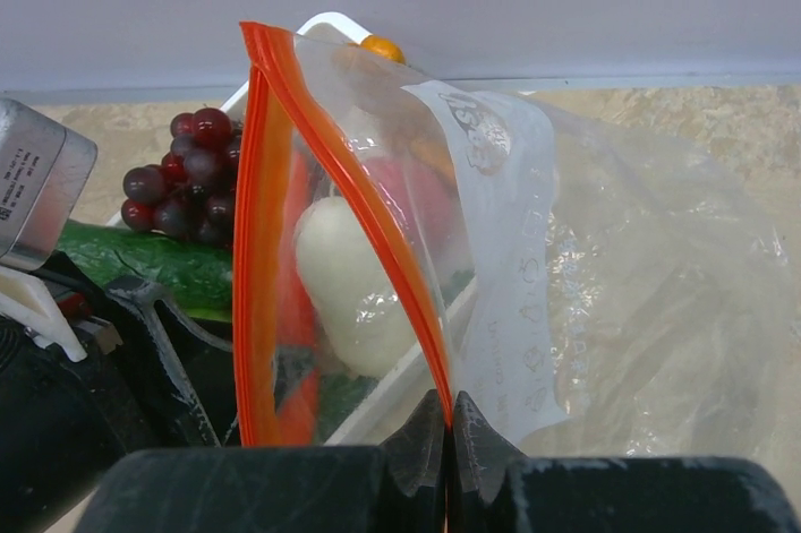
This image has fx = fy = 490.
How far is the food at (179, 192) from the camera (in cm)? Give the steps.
Real size ≈ 7.3 cm
Opposite edges: (175, 239), (186, 112)
Size in the image = √((186 − 175)² + (239 − 112)²) = 127 px
Distance from the camera = focal length × real size ÷ size in the image = 490 × 7.3 ÷ 127 = 28.2 cm
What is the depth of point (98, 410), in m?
0.16
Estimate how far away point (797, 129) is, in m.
0.34
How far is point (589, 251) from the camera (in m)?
0.32
